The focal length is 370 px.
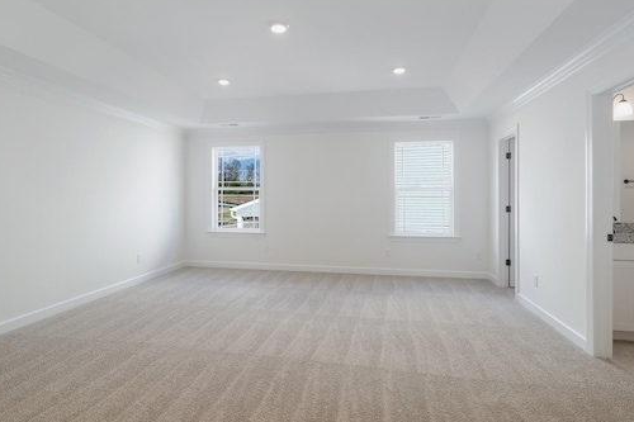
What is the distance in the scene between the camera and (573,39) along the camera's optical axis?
2.79 metres

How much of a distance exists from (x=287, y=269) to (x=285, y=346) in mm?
3189

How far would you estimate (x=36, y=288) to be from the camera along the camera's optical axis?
3903 millimetres

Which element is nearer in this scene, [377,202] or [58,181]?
[58,181]

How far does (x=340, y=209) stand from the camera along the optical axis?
631cm

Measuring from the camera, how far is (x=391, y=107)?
541cm

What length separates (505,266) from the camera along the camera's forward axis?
5485mm

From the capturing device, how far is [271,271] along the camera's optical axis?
6.41 meters

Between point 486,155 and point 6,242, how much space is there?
6.23 m

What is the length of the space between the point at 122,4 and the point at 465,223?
5.31 meters

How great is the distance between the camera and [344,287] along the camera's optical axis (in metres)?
5.44

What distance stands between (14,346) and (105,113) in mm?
2892

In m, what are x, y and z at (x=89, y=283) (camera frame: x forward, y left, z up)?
(4.63, 2.84, -0.90)

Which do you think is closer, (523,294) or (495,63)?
(495,63)

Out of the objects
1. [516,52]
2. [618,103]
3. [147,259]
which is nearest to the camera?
[516,52]

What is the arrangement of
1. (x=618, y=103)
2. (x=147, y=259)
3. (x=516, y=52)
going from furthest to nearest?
(x=147, y=259), (x=618, y=103), (x=516, y=52)

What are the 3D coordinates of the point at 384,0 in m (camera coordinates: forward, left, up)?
(2.80, -0.52, 1.62)

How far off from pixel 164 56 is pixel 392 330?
373 cm

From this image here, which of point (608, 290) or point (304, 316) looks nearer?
point (608, 290)

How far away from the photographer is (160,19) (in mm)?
3082

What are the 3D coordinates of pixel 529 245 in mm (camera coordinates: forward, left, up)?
(4397, -2458, -391)

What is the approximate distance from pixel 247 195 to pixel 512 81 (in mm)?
4490

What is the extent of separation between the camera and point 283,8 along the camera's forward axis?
2.90 metres
